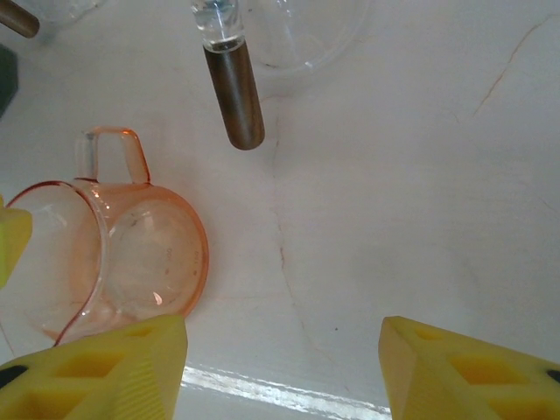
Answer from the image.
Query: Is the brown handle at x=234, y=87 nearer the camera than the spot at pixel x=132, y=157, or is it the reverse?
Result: The brown handle at x=234, y=87
